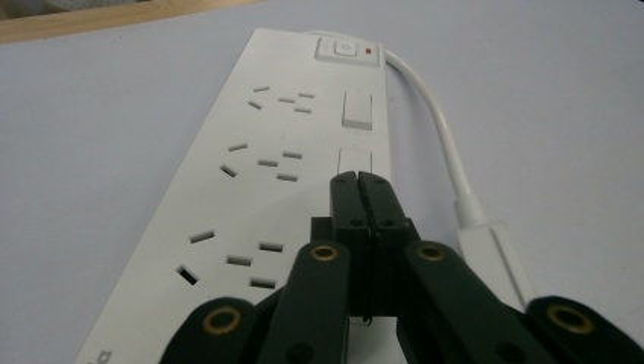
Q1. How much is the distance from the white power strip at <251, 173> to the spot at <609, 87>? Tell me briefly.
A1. 11.3 inches

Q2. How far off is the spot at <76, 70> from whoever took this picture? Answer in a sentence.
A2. I'd estimate 8.3 inches.

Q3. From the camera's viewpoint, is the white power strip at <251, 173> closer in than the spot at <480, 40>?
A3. Yes

